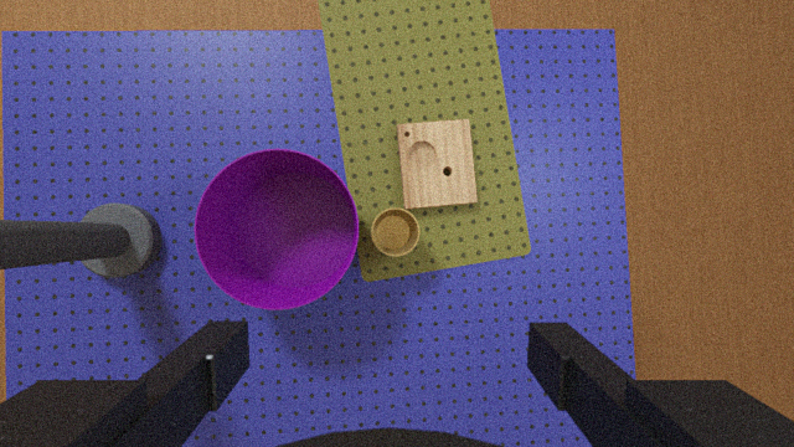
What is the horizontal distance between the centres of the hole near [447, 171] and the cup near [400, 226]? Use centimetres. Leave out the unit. 10.5
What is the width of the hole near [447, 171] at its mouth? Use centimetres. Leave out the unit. 1.3
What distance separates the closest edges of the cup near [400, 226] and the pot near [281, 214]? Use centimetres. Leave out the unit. 1.6
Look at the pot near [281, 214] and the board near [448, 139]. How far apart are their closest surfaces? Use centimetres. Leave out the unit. 6.5
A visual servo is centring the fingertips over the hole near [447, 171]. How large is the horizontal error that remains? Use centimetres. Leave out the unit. 14.8
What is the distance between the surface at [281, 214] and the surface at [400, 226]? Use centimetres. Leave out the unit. 15.4
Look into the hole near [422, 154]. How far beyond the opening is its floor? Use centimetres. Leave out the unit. 0.7
